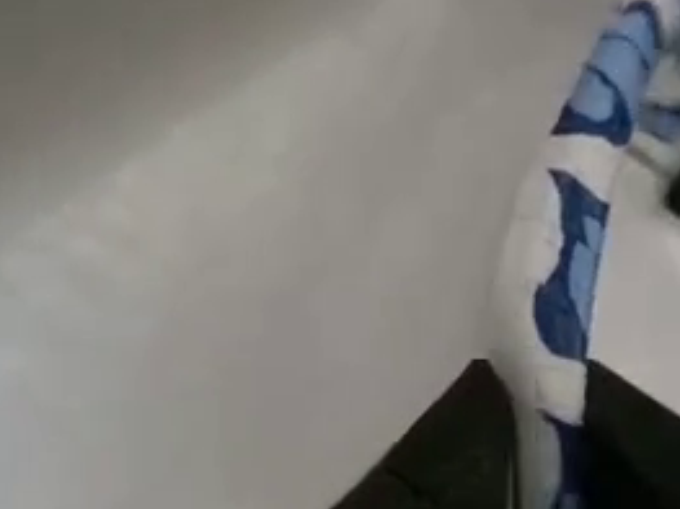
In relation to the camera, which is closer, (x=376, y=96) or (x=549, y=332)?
(x=549, y=332)

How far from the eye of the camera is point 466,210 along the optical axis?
0.407m

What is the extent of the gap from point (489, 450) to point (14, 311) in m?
0.261

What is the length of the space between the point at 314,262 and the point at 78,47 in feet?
0.425

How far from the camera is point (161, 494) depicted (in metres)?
0.297

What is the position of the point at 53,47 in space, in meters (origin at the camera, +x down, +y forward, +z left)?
(-0.083, 0.355, 0.113)

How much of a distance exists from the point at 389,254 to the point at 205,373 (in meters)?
0.101

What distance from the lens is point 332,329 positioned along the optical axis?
35.1cm

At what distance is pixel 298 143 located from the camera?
15.02 inches

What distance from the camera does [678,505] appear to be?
64mm

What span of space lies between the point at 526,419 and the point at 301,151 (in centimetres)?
30.3

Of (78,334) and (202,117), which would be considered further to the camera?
(202,117)

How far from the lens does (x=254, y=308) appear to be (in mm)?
342

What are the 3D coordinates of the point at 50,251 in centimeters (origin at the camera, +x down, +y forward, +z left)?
(-0.1, 32.0, 10.3)

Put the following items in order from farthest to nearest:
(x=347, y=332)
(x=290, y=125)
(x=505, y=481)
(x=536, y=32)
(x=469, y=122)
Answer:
(x=536, y=32), (x=469, y=122), (x=290, y=125), (x=347, y=332), (x=505, y=481)

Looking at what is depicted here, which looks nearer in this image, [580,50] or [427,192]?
[427,192]

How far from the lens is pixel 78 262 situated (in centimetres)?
32.2

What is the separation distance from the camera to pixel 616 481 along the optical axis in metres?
0.073

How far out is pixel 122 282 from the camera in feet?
1.067

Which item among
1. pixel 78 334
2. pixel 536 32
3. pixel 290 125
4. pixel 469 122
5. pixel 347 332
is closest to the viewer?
pixel 78 334

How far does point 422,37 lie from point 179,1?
12.8cm

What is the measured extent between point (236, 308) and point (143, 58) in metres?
0.117

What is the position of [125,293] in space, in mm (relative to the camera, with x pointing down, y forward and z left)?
(14, 324, 78)
